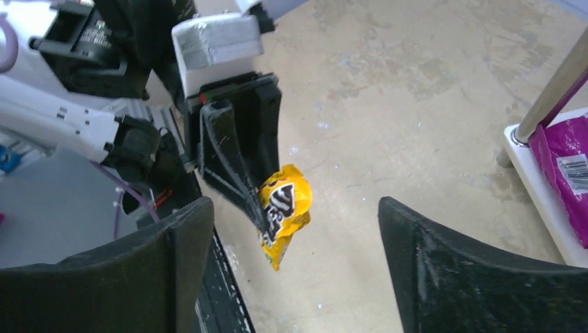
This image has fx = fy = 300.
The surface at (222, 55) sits 181 mm from the camera.
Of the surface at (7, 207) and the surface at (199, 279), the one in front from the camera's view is the surface at (199, 279).
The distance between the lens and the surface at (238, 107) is 238 mm.
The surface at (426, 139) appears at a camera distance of 473 mm.
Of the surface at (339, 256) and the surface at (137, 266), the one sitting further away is the surface at (339, 256).
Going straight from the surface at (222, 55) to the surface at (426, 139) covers 383 mm.
